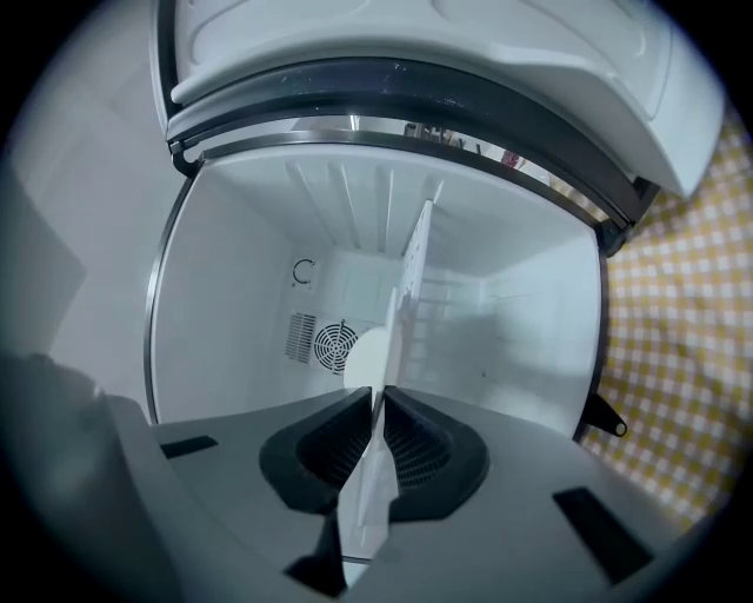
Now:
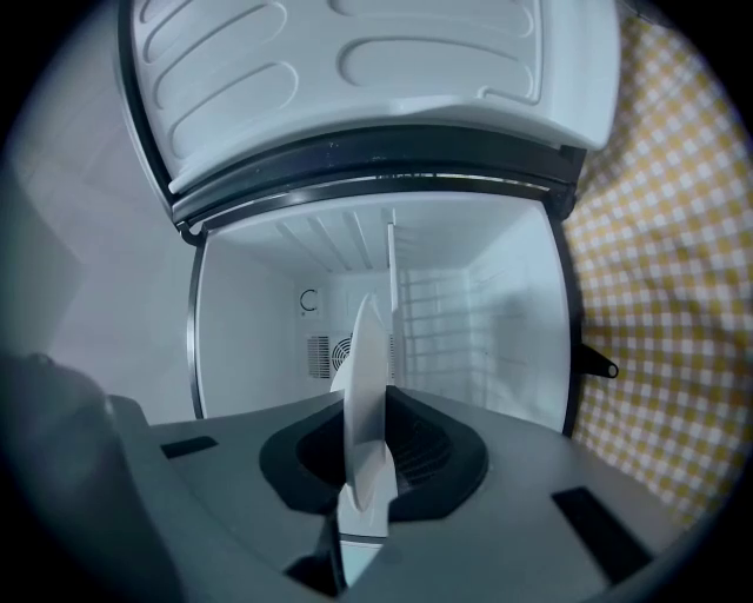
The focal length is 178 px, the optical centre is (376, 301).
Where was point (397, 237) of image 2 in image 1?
[432, 219]
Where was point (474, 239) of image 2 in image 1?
[510, 249]
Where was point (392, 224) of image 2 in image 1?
[431, 201]
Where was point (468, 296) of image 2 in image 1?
[480, 310]
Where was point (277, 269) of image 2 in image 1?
[276, 226]
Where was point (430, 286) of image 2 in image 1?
[441, 289]
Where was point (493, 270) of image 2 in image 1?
[517, 289]
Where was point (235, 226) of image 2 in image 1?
[239, 157]
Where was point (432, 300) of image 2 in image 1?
[440, 305]
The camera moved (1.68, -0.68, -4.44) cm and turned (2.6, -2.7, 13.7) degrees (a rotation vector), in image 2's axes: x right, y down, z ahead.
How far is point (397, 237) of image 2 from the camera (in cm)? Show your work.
In image 1: (432, 219)
Lens distortion: small
With the camera's turn undone = (432, 219) rotated by (-2.6, 2.7, -13.7) degrees = (420, 216)
Shift in x = 420 - 397 = 23 px
Pixels from centre = 420 - 376 = 44 px
Depth = (focal length · move right - pixels from centre · move ahead) / shift = (178 · 1.68 - 44 · (-4.44)) / 23 = (299.04 - (-195.36)) / 23 = 494.4 / 23 = 21.5 cm
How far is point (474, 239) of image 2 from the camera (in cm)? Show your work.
In image 1: (510, 249)
Lens distortion: too large to triangulate
Depth ≈ 22.6 cm
